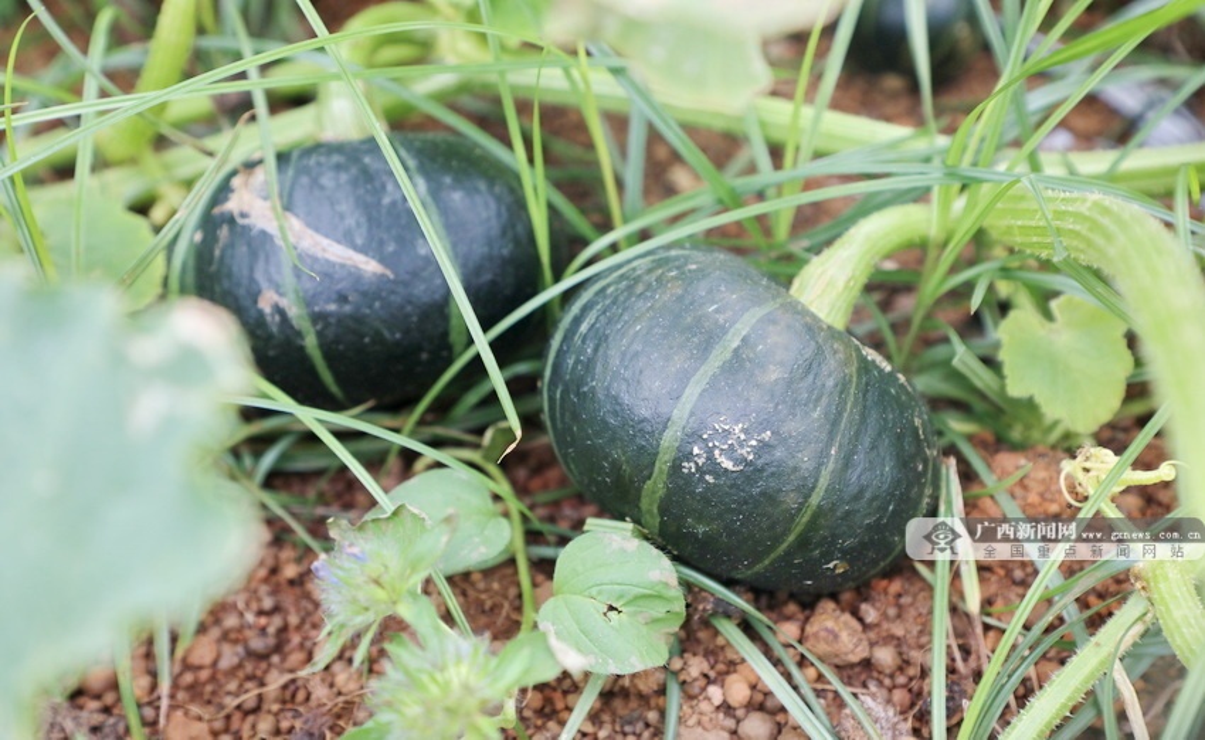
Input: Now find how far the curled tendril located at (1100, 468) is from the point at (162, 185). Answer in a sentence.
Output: Between the point at (162, 185) and the curled tendril located at (1100, 468), the distance is 46.1 cm.
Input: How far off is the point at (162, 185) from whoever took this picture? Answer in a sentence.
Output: The point at (162, 185) sits 78.5 cm from the camera.
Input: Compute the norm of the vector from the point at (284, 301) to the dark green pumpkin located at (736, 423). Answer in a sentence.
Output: The point at (284, 301) and the dark green pumpkin located at (736, 423) are 20.6 cm apart.
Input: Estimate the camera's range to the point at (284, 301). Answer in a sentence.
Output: The point at (284, 301) lies at roughly 67.4 cm from the camera.
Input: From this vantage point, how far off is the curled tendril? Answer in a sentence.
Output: The curled tendril appears at a camera distance of 62.0 cm.
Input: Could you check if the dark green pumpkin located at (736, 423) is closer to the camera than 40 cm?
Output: nope
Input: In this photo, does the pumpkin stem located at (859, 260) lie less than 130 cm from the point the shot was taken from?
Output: yep
